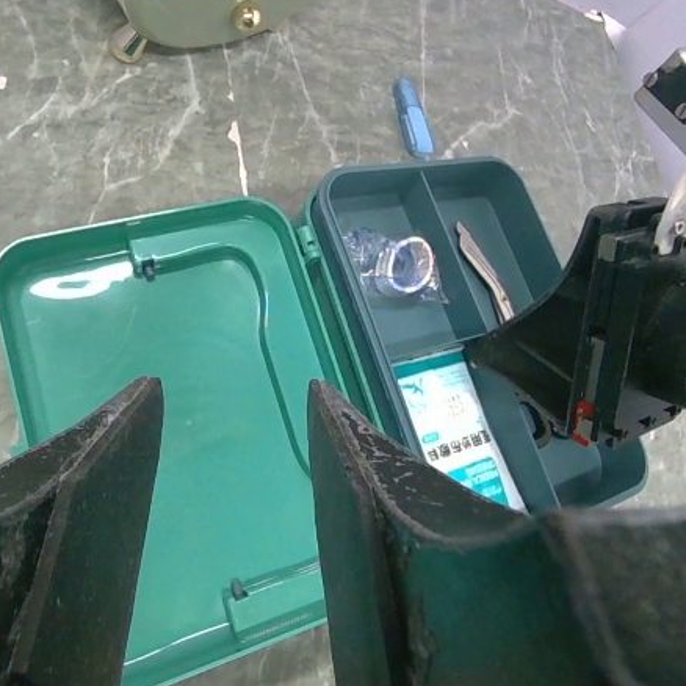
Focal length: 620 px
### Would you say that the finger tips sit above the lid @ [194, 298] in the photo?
No.

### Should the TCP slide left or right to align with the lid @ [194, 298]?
Left.

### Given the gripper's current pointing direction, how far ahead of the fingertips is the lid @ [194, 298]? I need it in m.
0.142m.

